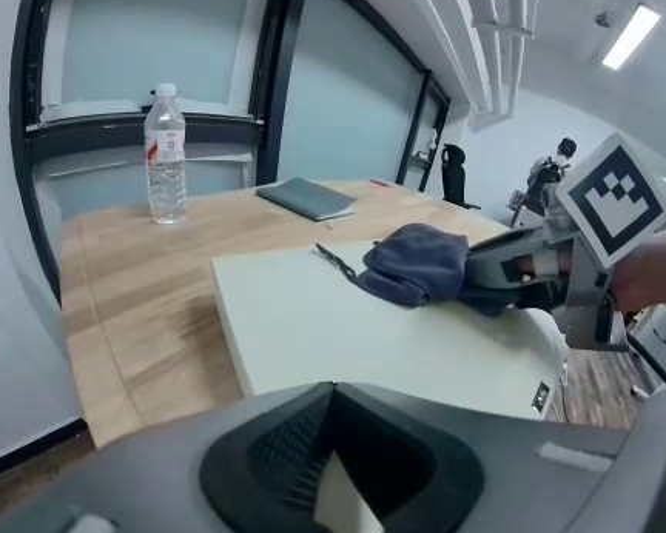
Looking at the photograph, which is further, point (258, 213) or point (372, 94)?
point (372, 94)

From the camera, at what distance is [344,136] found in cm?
143.4

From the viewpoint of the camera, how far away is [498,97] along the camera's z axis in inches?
87.60

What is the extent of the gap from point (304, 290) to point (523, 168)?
4.05 metres

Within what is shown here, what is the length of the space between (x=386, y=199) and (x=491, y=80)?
8.714 ft

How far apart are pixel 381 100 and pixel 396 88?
28.0 cm

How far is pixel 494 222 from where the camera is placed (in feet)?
3.27

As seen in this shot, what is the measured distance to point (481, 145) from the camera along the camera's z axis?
2.89 meters

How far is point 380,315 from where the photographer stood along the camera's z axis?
0.556 feet

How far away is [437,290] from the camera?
19.0 centimetres

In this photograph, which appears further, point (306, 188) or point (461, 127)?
point (461, 127)

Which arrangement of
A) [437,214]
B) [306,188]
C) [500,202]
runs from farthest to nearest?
1. [500,202]
2. [437,214]
3. [306,188]

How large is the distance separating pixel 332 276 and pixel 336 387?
0.361 feet

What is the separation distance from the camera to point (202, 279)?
0.26 metres

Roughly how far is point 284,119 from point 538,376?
127.2 cm

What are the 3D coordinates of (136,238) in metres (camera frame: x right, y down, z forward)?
(-0.310, -0.046, 0.303)

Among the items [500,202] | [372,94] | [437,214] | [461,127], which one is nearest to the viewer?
[437,214]

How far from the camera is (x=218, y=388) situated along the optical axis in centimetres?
15.2

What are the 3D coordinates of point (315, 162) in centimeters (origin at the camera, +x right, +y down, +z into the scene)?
(-10.6, -62.9, 133.6)

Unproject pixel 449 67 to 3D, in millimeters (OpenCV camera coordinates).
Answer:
(1034, -1787, 1577)

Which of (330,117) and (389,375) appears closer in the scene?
(389,375)

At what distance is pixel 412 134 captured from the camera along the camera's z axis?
2.12 meters

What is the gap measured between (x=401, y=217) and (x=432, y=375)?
0.57m
